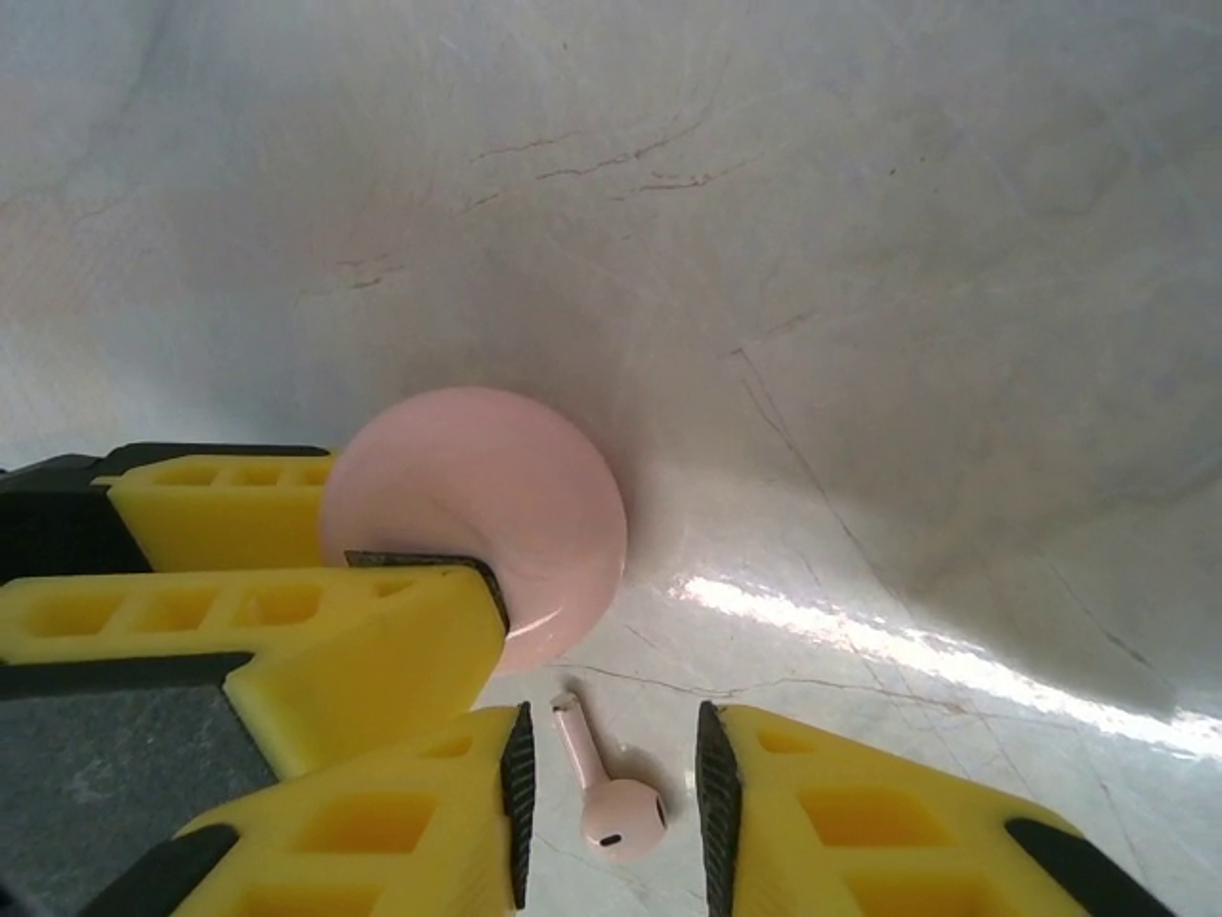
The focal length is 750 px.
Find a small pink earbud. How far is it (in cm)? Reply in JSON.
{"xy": [621, 816], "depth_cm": 14.0}
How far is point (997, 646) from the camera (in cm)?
9.8
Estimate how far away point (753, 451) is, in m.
0.110
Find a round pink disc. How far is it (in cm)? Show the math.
Position in the image: (478, 472)
Endpoints: (359, 433), (612, 597)
Apparent span = √((612 − 359)² + (597 − 433)²) = 302 px
Physical span ≈ 4.7 cm
Depth = focal length × physical span ÷ apparent span = 750 × 4.7 ÷ 302 = 11.7 cm
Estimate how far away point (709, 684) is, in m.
0.129
